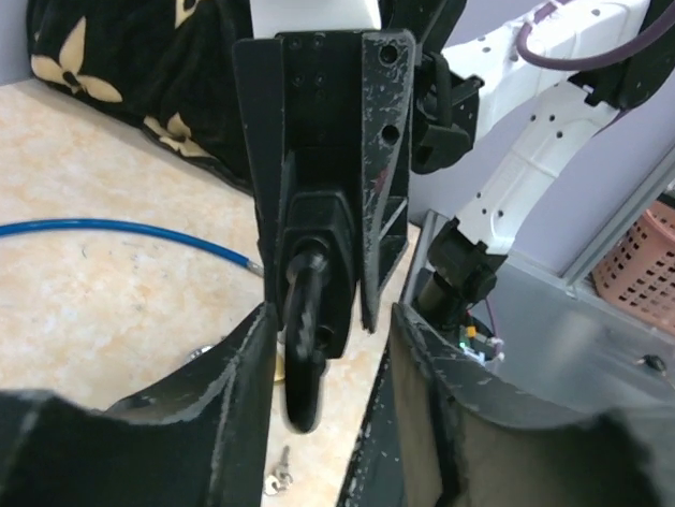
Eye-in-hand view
> How far is point 175,47 from me, looking through this camera?
A) 651 millimetres
B) 1006 millimetres
C) 421 millimetres
D) 272 millimetres
A) 651 millimetres
> How far is point 364,449 away from point 138,268?
A) 320 millimetres
B) 172 millimetres
A) 320 millimetres
> Say how much deeper point 138,268 sits than point 327,266.
A) 696 millimetres
B) 371 millimetres
B) 371 millimetres
